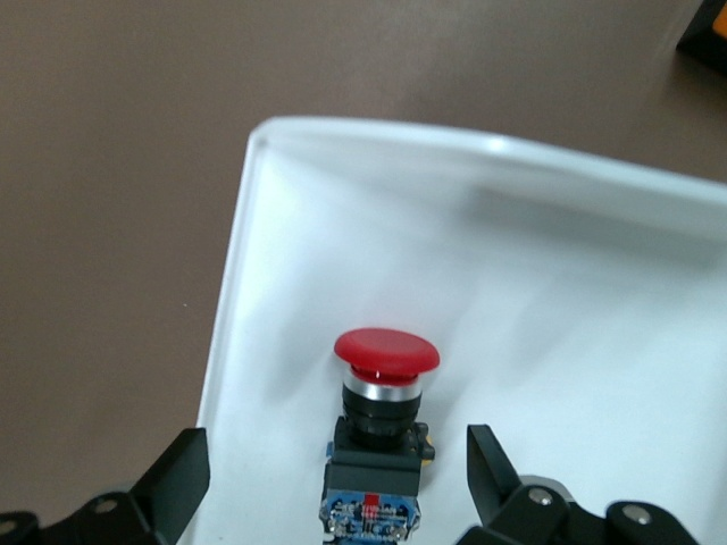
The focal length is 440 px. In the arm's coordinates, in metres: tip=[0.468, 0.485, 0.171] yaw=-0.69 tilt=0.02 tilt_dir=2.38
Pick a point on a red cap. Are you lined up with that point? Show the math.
Red cap: pixel (384, 357)
Spot straight below the gripper: (343, 394)
Error right in the image ≈ 0.019 m
Error up in the image ≈ 0.020 m
Image right, in the arm's axes = (cos(yaw), sin(yaw)) = (cos(-0.69), sin(-0.69)) = (0.771, -0.637)
Image up, in the arm's axes = (-sin(yaw), cos(yaw)) = (0.637, 0.771)
Move = error right × image right + error up × image up = 0.019 × (0.771, -0.637) + 0.020 × (0.637, 0.771) = (0.027, 0.003) m
Goal = tip + move = (0.468, 0.485) + (0.027, 0.003) = (0.495, 0.488) m
Distance to move = √(0.027² + 0.003²) = 0.027 m
Lined up (within 0.02 m)? 0.027 ≥ 0.02, so no
